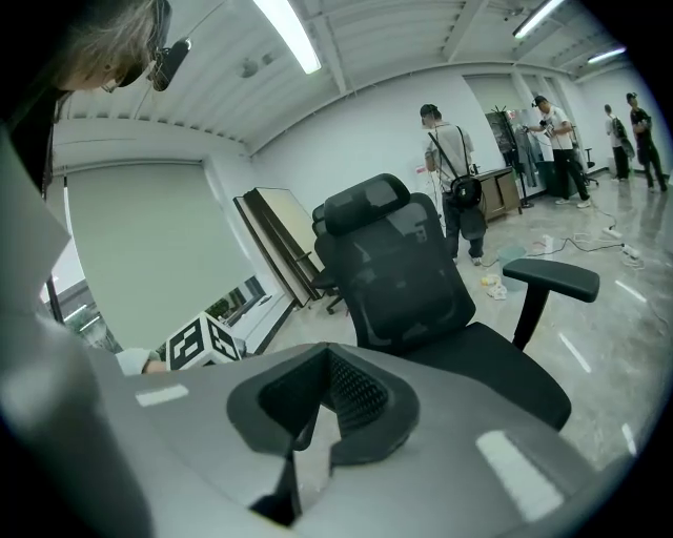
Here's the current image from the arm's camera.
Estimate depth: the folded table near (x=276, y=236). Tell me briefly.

The range from the camera to the folded table near (x=276, y=236) is 2.14 metres.

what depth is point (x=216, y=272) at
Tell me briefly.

The distance from the camera to point (x=216, y=272) is 1.63 metres.

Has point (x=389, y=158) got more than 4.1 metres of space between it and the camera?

No

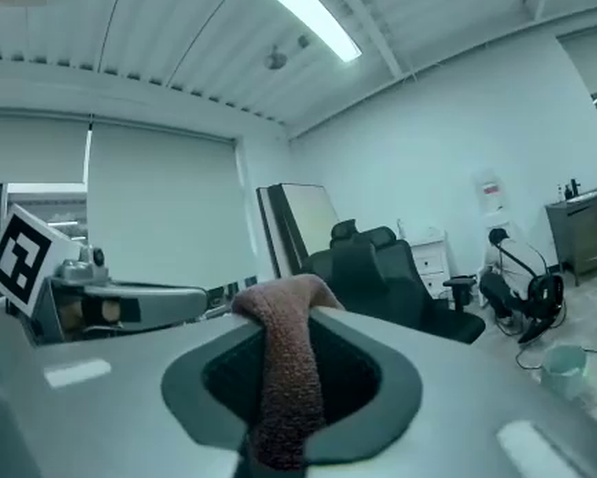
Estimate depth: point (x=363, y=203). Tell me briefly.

The range from the camera to point (x=363, y=203) is 2.79 metres.

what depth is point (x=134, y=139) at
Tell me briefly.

The distance from the camera to point (x=134, y=139) is 1.72 metres.

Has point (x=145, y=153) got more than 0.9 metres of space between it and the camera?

Yes

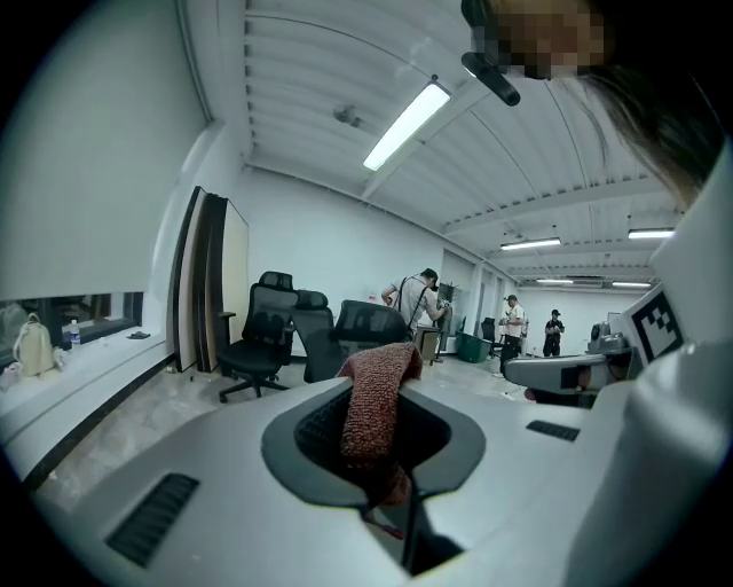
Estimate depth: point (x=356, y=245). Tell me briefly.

The range from the camera to point (x=356, y=245) is 2.91 metres.

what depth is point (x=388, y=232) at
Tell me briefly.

The distance from the camera to point (x=388, y=232) is 3.16 metres.

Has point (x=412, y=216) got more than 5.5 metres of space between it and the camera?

No

